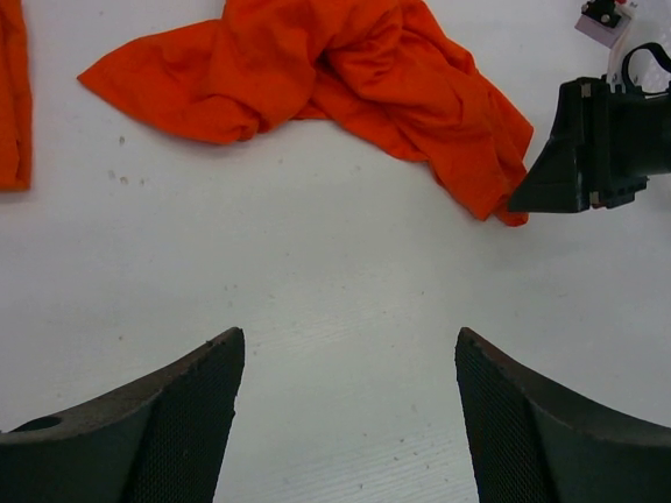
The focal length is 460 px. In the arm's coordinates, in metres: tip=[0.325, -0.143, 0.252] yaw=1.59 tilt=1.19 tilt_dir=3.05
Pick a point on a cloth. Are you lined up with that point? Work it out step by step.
Cloth: at (368, 64)
Going straight down, the gripper lands at: (274, 406)
Offset right in the image ≈ 0.059 m
Offset up in the image ≈ 0.309 m
Image right, in the arm's axes = (cos(yaw), sin(yaw)) = (cos(1.59), sin(1.59)) = (-0.019, 1.000)
Image up, in the arm's axes = (-sin(yaw), cos(yaw)) = (-1.000, -0.019)
Move = offset right × image right + offset up × image up = 0.059 × (-0.019, 1.000) + 0.309 × (-1.000, -0.019) = (-0.310, 0.053) m
Goal = tip + move = (0.325, -0.143) + (-0.310, 0.053) = (0.015, -0.090) m
Distance to move = √((-0.310)² + 0.053²) = 0.314 m
Lined up (within 0.02 m)? 0.314 ≥ 0.02, so no
